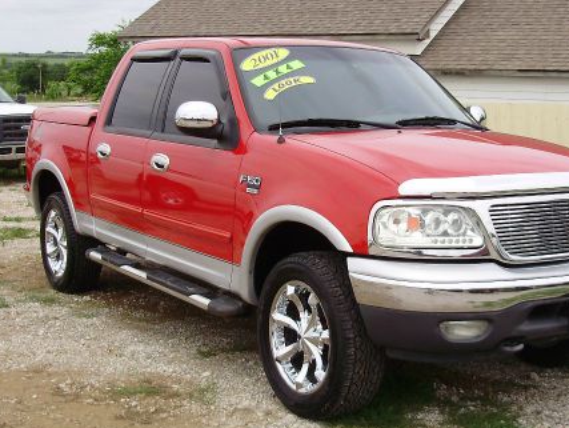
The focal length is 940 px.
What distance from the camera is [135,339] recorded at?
257 inches

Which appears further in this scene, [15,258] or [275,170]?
[15,258]

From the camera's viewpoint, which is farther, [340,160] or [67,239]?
[67,239]

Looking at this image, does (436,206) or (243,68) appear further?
(243,68)

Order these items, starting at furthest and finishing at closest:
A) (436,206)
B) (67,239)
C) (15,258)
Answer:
(15,258) → (67,239) → (436,206)

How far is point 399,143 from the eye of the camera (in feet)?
16.3

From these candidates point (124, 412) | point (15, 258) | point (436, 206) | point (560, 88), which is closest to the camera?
point (436, 206)

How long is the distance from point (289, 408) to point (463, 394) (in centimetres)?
107

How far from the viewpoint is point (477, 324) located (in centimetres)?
431

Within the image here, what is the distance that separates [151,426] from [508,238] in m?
2.07

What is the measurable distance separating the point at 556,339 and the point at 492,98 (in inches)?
596

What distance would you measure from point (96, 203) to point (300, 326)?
2606 millimetres

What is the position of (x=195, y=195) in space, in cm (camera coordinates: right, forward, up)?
(-53, 565, 11)

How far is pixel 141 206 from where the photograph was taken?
6.26 m

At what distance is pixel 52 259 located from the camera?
26.4ft

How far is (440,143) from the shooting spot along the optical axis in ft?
16.5

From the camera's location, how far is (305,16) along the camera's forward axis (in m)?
22.3

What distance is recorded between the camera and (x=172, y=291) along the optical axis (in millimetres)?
5890

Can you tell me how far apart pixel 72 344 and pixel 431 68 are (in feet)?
47.5

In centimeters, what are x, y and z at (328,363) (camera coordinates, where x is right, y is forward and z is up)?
(22, 469, -75)

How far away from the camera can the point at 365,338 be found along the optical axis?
457 cm

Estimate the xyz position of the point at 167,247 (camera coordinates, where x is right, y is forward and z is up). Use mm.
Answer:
(-751, 6049, -214)

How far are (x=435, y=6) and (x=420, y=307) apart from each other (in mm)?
16976
